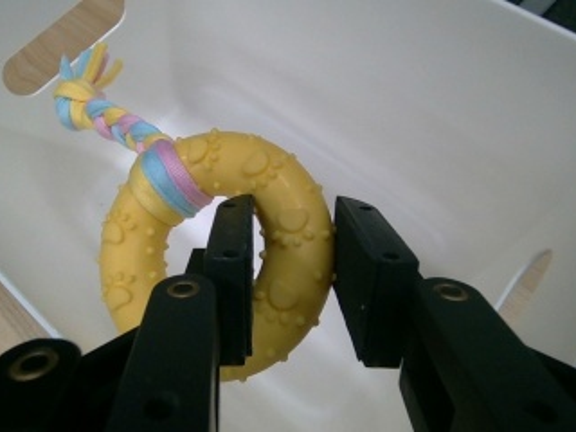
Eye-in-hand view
Estimate the distance that separates the surface at (47, 152) and the white bin at (465, 99). Use cm.
Answer:
24.0 cm
How far does the camera sit from the white bin at (465, 99) in cm?
Answer:
18.6 cm
Estimate the distance from the camera to the surface at (146, 204). Use cm.
Answer:
10.3 cm
Is the surface at (227, 58) nearer to the camera than the surface at (47, 152), or the other way round?
Answer:
The surface at (47, 152)
i need the depth for the surface at (504, 263)
Use cm.
Answer:
20.0 cm
Roughly how far is the surface at (146, 204) from the surface at (11, 132) in the actual scene in cm?
Answer:
16.5 cm
